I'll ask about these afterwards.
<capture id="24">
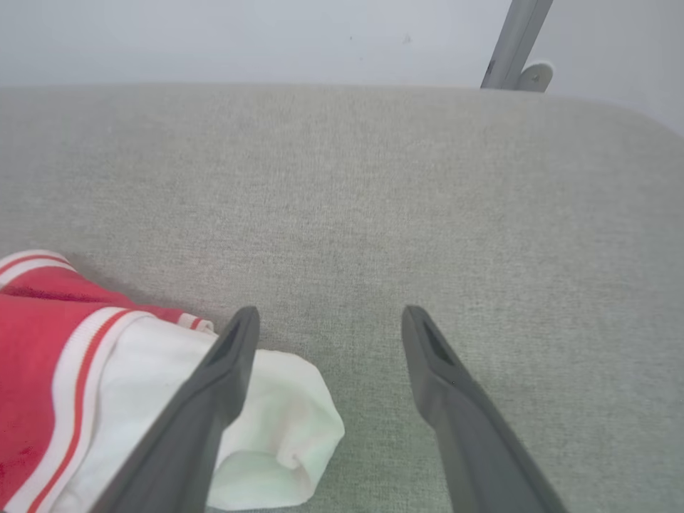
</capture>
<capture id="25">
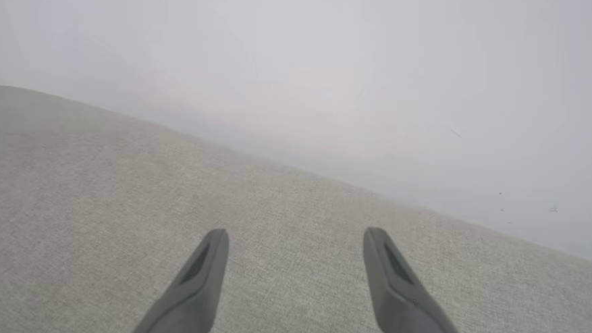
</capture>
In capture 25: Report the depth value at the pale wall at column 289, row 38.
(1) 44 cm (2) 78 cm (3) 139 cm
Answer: (1) 44 cm
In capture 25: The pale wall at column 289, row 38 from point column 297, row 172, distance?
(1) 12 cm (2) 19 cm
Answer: (2) 19 cm
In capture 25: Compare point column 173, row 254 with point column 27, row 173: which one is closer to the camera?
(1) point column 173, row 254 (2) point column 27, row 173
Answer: (1) point column 173, row 254
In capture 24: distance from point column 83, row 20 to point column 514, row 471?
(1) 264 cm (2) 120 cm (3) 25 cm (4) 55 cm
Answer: (4) 55 cm
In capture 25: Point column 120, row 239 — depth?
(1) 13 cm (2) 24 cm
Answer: (2) 24 cm
